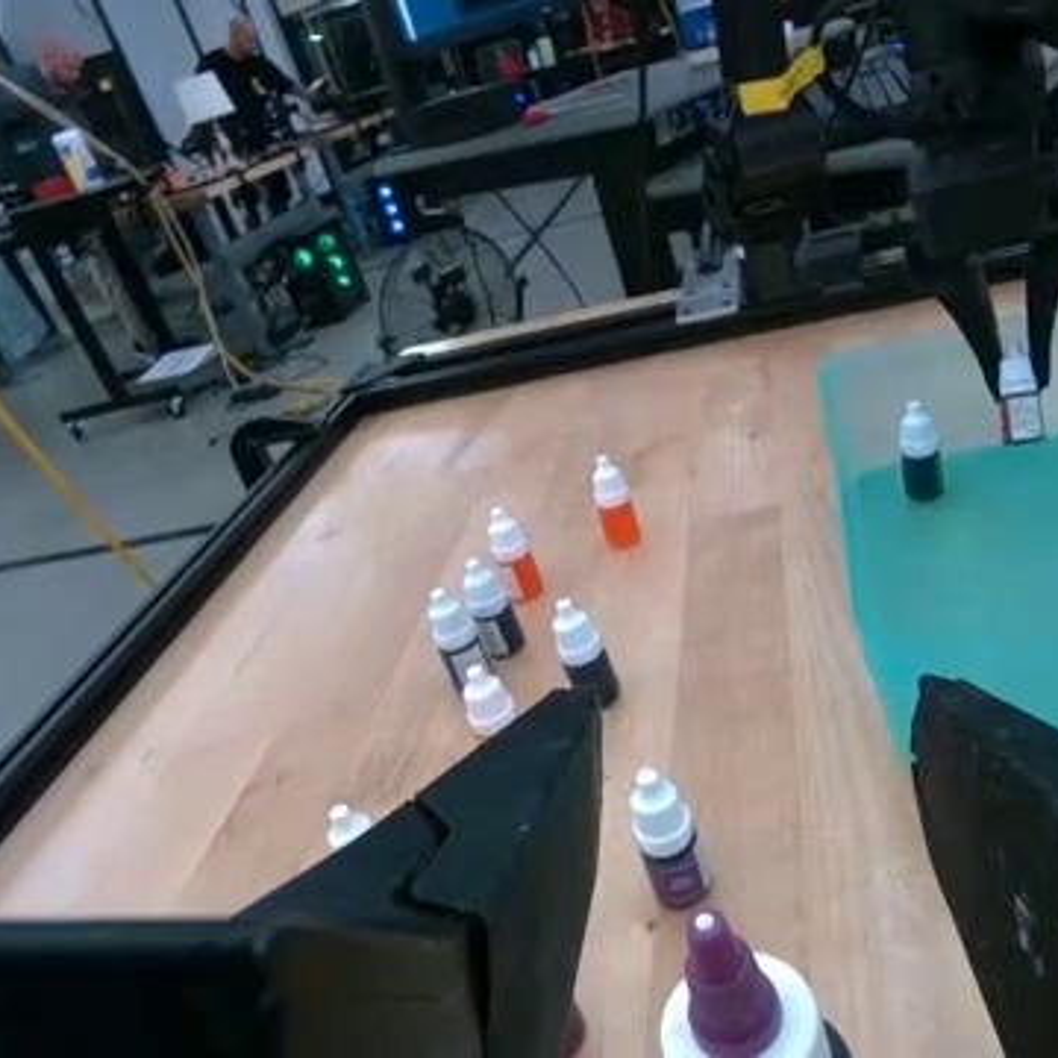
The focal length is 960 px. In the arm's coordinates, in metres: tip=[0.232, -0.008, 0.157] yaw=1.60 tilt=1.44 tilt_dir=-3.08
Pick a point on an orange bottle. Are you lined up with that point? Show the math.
Orange bottle: at (512, 553)
Going straight down, the gripper lands: below the image
Gap right in the image ≈ -0.120 m
Gap up in the image ≈ 0.336 m
Image right, in the arm's axes = (cos(yaw), sin(yaw)) = (cos(1.60), sin(1.60)) = (-0.029, 1.000)
Image up, in the arm's axes = (-sin(yaw), cos(yaw)) = (-1.000, -0.029)
Move = gap right · image right + gap up · image up = -0.120 · (-0.029, 1.000) + 0.336 · (-1.000, -0.029) = (-0.333, -0.130) m
New position = tip + move = (0.232, -0.008) + (-0.333, -0.130) = (-0.101, -0.138) m
Distance to move = √((-0.333)² + (-0.130)²) = 0.357 m
Lined up (within 0.02 m)? 0.357 ≥ 0.02, so no
